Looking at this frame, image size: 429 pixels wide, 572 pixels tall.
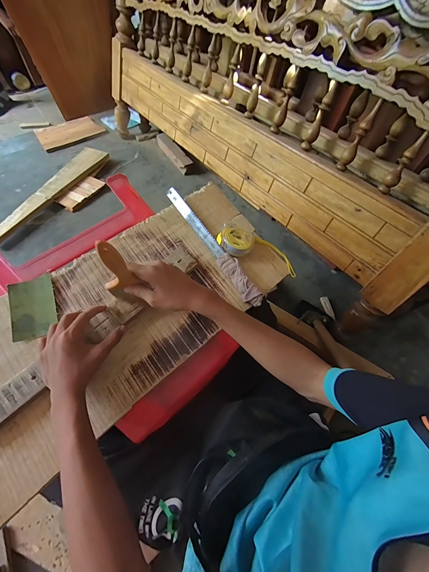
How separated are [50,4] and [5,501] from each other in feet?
5.953

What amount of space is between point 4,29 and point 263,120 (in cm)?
226.3

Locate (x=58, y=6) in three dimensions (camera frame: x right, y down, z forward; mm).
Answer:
(-718, -1290, 1149)

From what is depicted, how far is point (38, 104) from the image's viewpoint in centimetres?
194.2

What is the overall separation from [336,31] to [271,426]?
0.768m

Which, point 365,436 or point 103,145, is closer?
point 365,436

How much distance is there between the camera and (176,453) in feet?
1.416

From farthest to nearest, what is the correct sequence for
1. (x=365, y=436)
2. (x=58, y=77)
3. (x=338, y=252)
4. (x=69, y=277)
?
(x=58, y=77) > (x=338, y=252) > (x=69, y=277) > (x=365, y=436)

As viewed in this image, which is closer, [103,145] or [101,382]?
[101,382]

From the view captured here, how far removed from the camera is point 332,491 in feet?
0.923

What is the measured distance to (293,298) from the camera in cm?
80.0

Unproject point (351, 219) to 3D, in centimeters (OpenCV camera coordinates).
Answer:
(31.7, -15.3, 57.6)

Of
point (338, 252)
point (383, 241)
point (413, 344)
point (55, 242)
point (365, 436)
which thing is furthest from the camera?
point (55, 242)

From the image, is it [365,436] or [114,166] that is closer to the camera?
[365,436]

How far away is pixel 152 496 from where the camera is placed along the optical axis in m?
0.390

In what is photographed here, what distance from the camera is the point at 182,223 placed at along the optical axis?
1.697 ft

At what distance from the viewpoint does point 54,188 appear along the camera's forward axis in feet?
3.310

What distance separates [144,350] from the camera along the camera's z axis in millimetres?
408

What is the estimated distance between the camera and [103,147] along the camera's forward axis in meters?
1.238

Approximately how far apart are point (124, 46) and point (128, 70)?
103mm

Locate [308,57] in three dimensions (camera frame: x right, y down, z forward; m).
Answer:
(0.212, -0.516, 0.562)

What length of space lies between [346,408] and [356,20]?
0.708 metres

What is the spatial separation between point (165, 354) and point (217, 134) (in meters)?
0.711
